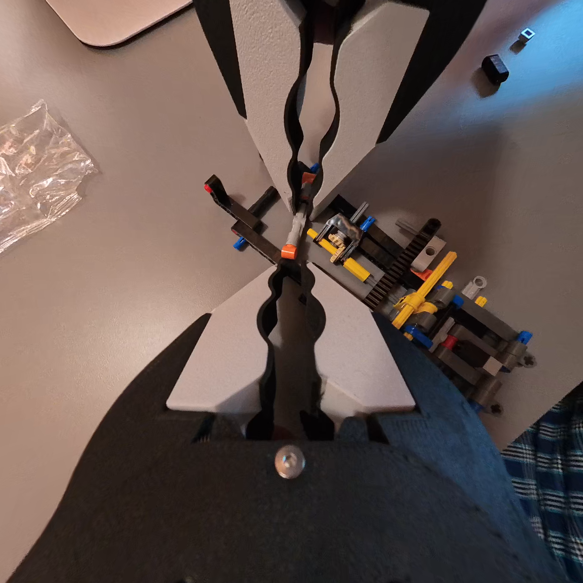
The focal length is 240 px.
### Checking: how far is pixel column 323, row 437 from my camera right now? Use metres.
Looks like 0.137 m.

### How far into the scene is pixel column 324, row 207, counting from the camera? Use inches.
The camera is 6.0 in from pixel column 324, row 207.

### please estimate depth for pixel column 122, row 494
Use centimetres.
4.5 cm.

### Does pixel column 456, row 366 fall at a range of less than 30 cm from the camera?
Yes.

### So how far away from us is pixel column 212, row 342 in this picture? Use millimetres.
Roughly 82 mm from the viewpoint.

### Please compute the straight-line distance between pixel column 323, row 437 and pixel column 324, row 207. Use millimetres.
About 135 mm, straight-line.

